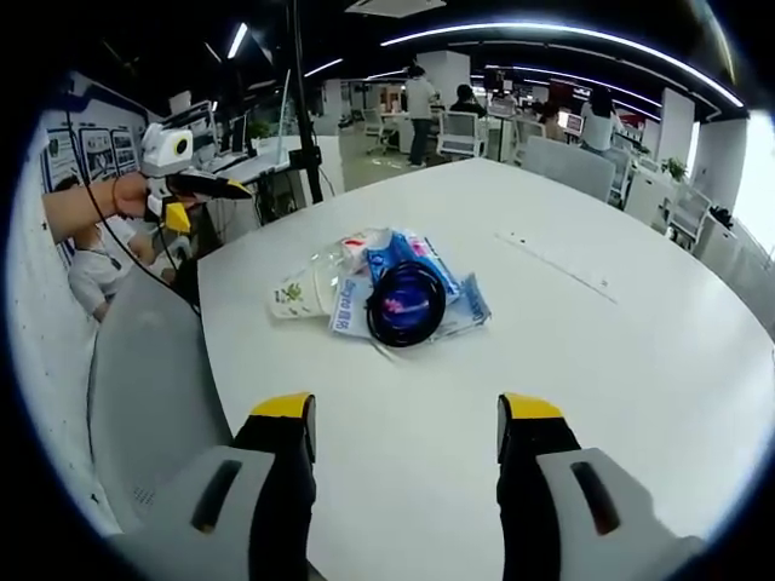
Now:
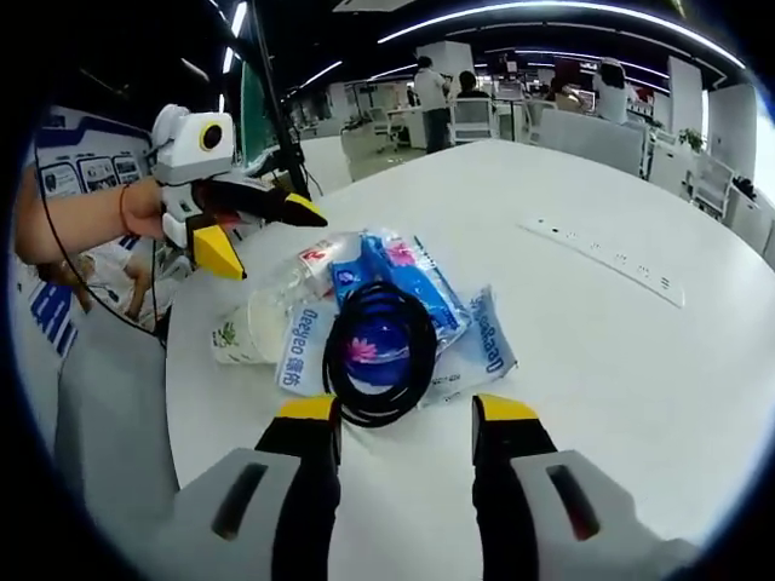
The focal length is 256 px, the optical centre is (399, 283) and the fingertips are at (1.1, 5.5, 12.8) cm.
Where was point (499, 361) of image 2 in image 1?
[480, 314]
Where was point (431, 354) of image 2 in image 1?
[442, 307]
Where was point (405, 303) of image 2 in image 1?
[426, 276]
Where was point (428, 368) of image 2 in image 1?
[439, 316]
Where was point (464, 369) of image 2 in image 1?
[458, 318]
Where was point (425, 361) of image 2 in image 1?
[438, 311]
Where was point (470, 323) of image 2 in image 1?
[461, 293]
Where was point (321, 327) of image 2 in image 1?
[360, 292]
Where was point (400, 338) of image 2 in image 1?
[423, 296]
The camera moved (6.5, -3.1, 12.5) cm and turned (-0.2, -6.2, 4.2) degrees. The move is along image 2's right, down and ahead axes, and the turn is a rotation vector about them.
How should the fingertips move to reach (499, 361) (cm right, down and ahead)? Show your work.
In image 1: (480, 314)
Lens distortion: too large to triangulate
Estimated depth ≈ 17.8 cm
Right of the camera ≈ 7.6 cm
Down from the camera ≈ 5.9 cm
From the fingertips = (right, down, depth) - fingertips = (7.6, 5.9, 17.8) - (1.1, 5.5, 12.8) = (6.5, 0.4, 5.0) cm
Would the fingertips close on that exact spot? no
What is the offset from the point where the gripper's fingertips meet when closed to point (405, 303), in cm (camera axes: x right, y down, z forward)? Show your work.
In image 1: (426, 276)
Lens distortion: small
With the camera's turn undone = (426, 276) rotated by (0.2, 6.2, -4.2) degrees = (454, 272)
Shift in x = 454 - 405 = 49 px
Pixels from centre = 454 - 399 = 55 px
Depth = (focal length · move right - pixels from centre · move ahead) / shift = (256 · 6.5 - 55 · 12.5) / 49 = (1664 - 687.5) / 49 = 976.5 / 49 = 19.9 cm
Right of the camera = (x - centre x) · depth / focal length = (405 - 399) · 19.9 / 256 = 0.5 cm
Down from the camera = (y - centre y) · depth / focal length = (303 - 283) · 19.9 / 256 = 1.6 cm
From the fingertips = (right, down, depth) - fingertips = (0.5, 1.6, 19.9) - (1.1, 5.5, 12.8) = (-0.6, -3.9, 7.1) cm
Would the fingertips close on that exact spot? no
